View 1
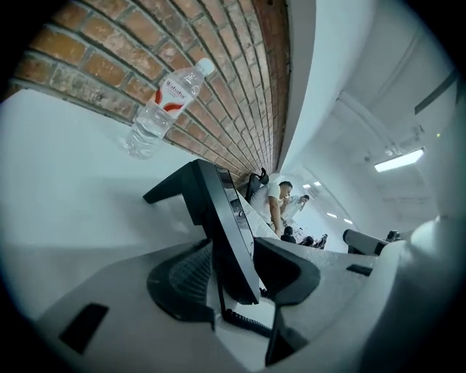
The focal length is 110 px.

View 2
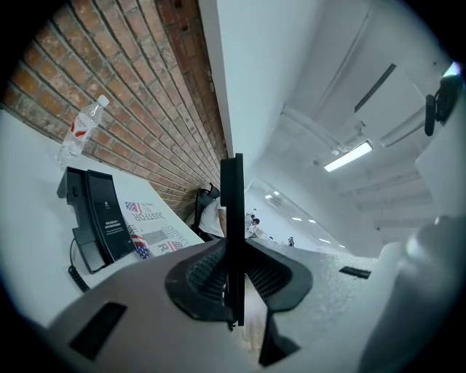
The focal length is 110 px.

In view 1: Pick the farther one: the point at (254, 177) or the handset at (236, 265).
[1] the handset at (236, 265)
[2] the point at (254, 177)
2
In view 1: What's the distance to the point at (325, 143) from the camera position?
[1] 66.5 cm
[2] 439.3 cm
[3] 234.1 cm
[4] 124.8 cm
3
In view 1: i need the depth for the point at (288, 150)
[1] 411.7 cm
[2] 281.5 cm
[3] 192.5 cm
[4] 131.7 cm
4
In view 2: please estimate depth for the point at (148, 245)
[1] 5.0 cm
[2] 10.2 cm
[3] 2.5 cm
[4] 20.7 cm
4
